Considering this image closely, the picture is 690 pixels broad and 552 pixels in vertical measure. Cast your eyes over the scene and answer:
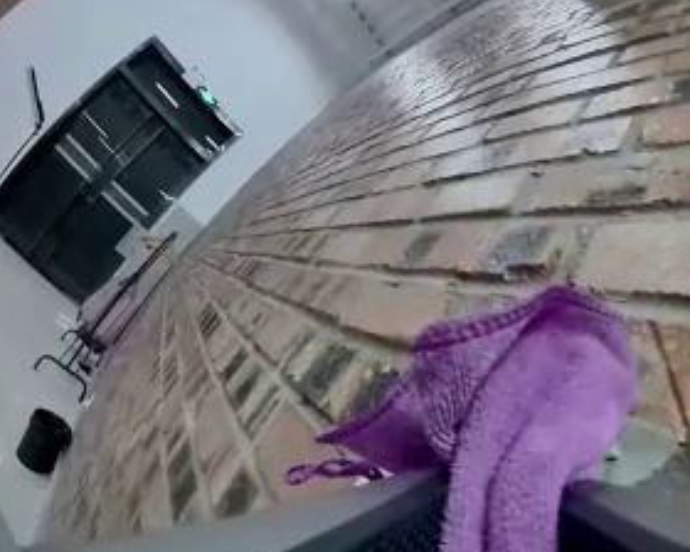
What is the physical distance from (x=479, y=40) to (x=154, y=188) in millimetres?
5211

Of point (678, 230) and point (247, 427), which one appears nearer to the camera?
point (678, 230)

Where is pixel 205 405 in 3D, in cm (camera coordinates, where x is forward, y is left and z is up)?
(46.4, 17.6, -15.3)

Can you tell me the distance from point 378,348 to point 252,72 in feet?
19.878

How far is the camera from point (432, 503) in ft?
0.265

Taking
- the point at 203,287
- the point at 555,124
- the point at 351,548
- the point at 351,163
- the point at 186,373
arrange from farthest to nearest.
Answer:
the point at 203,287
the point at 351,163
the point at 186,373
the point at 555,124
the point at 351,548

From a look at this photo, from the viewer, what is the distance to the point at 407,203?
40.8 centimetres

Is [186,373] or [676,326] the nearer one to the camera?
[676,326]

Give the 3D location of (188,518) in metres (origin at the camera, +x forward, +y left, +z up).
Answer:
(0.319, 0.157, -0.213)

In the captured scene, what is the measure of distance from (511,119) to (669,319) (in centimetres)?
33.1

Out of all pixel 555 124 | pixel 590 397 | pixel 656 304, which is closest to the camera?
pixel 590 397

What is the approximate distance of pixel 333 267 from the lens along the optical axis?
435 millimetres

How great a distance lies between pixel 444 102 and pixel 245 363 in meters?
0.536

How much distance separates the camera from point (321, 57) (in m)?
5.526

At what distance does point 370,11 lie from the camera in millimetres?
5050

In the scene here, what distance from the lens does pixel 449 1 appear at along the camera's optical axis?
408.7 cm

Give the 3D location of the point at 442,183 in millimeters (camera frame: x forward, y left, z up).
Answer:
(376, -97, 98)

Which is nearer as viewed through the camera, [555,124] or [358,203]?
[555,124]

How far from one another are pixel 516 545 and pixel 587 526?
0.019m

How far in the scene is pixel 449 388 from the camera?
3.75 inches

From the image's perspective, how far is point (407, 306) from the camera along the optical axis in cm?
26.6

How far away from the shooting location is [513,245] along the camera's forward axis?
221mm

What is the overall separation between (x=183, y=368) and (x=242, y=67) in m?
5.696
